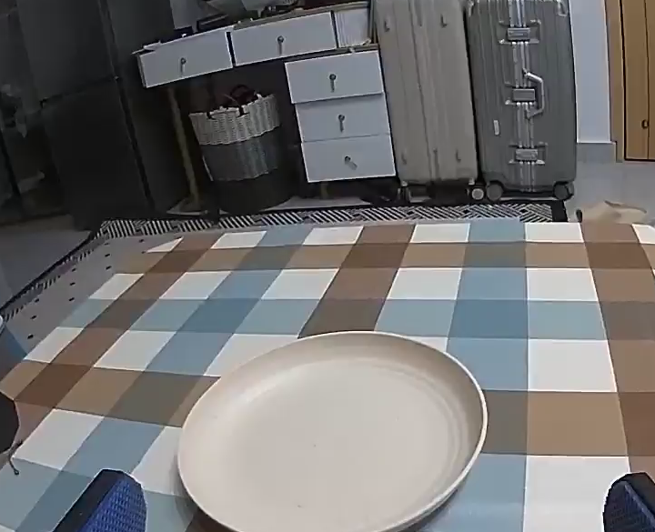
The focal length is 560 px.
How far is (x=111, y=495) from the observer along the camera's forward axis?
9.5 centimetres

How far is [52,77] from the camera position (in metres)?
2.162

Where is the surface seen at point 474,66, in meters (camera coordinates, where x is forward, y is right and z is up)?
(1.732, 0.472, 0.670)

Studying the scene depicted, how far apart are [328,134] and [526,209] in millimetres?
748

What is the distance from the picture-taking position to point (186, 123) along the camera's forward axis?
7.442 ft

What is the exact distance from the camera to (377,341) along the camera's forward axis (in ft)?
1.350

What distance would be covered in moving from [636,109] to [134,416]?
2.260m

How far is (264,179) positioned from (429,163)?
644 millimetres

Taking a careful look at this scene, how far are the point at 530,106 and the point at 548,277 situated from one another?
138.1 cm

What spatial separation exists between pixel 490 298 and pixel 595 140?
1.981 m

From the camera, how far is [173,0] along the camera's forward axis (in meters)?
2.354

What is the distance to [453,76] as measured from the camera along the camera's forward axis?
5.759 feet

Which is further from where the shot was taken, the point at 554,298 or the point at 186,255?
the point at 186,255

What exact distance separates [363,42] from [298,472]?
5.769ft

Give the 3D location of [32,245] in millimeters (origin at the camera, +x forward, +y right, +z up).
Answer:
(2510, -1470, 135)

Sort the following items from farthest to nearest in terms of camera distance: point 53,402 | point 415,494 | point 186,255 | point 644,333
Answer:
point 186,255 > point 53,402 > point 644,333 > point 415,494

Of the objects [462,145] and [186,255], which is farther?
[462,145]

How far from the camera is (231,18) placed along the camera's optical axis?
1.994m

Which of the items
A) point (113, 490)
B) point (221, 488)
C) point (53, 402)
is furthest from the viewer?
point (53, 402)

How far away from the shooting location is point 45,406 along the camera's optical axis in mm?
447

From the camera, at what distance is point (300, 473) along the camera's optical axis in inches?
12.93

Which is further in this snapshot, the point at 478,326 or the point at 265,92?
the point at 265,92

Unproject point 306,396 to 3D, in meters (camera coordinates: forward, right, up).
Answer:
(0.395, -0.016, -0.093)
